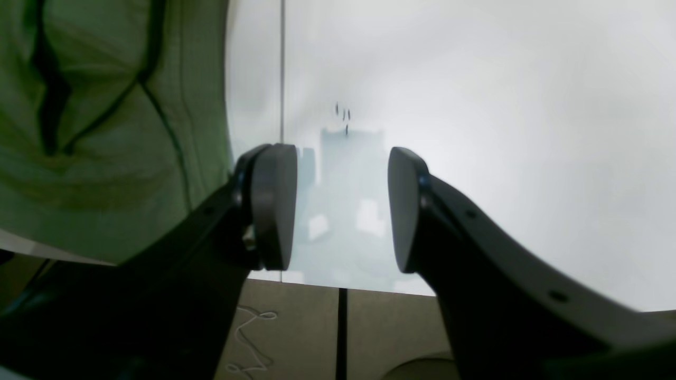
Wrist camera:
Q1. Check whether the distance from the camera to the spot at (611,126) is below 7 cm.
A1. nope

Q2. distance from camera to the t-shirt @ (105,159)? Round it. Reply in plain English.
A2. 17 cm.

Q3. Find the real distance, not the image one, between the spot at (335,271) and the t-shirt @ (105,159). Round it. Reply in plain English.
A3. Somewhere around 16 cm.

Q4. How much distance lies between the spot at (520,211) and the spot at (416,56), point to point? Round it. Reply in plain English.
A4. About 11 cm.

